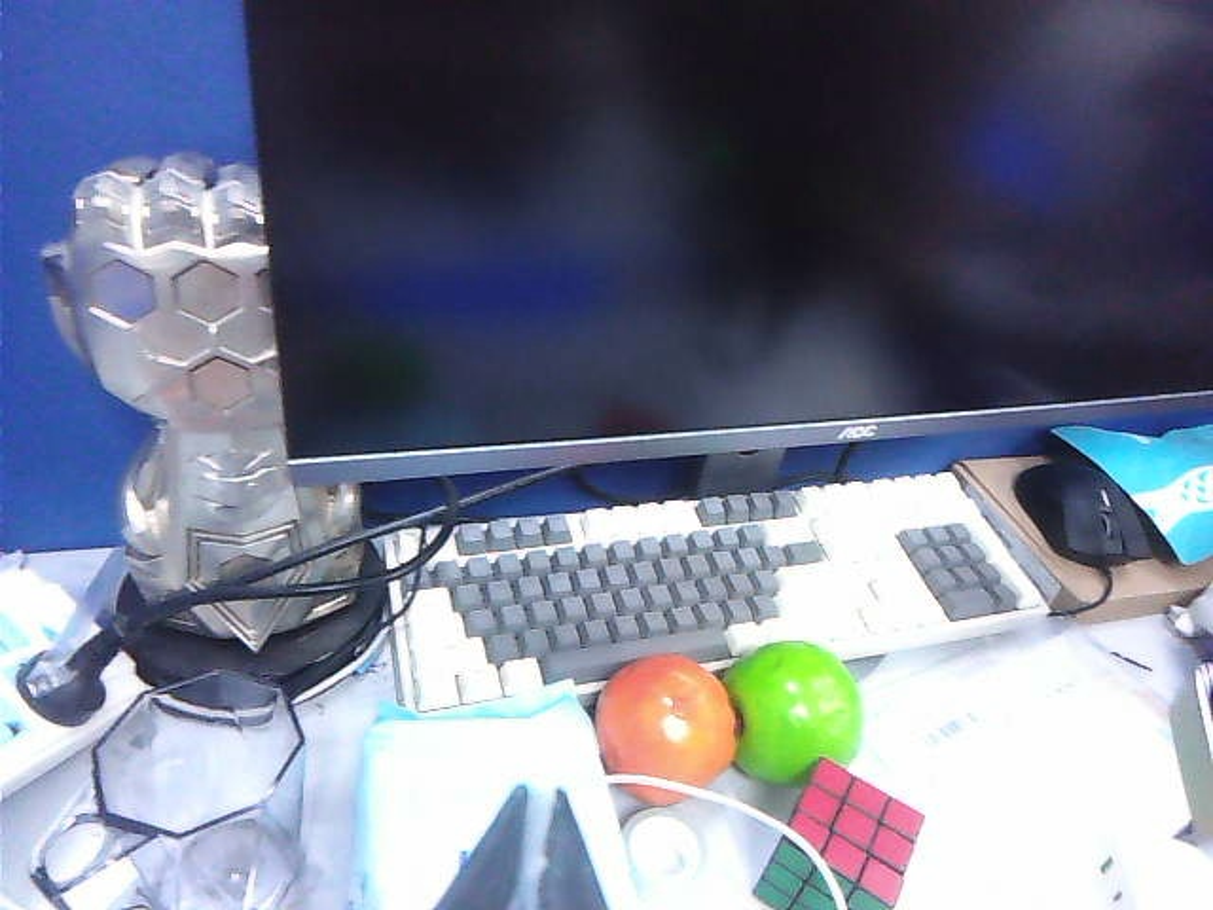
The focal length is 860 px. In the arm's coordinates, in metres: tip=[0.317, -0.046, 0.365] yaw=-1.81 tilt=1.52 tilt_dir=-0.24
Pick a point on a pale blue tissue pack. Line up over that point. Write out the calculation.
Pale blue tissue pack: at (446, 787)
Where the gripper would land: below the picture
Error right in the picture ≈ -0.054 m
Error up in the picture ≈ 0.207 m
Picture right, in the arm's axes = (cos(yaw), sin(yaw)) = (cos(-1.81), sin(-1.81)) = (-0.237, -0.972)
Picture up, in the arm's axes = (-sin(yaw), cos(yaw)) = (0.972, -0.237)
Move = error right * picture right + error up * picture up = -0.054 * (-0.237, -0.972) + 0.207 * (0.972, -0.237) = (0.214, 0.003) m
New position = tip + move = (0.317, -0.046) + (0.214, 0.003) = (0.531, -0.043) m
Length of the move = sqrt(0.214^2 + 0.003^2) = 0.214 m
Lined up before moving (within 0.02 m)? 0.214 >= 0.02, so no
